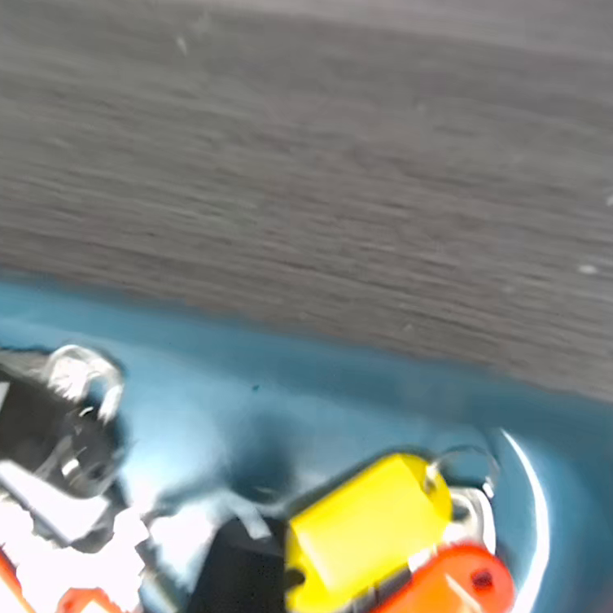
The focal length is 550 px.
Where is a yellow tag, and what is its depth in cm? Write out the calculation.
Position in the image: (367, 531)
Endpoints: (303, 572), (443, 479)
Size in the image = √((443 − 303)² + (572 − 479)²) = 168 px
Physical size ≈ 4.1 cm
Distance from the camera = focal length × physical size / size in the image = 550 × 4.1 / 168 = 13.4 cm
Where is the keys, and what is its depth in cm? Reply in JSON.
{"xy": [25, 597], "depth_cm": 15.7}
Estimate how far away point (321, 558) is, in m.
0.14
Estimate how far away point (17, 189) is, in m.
0.14
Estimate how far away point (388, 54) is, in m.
0.12
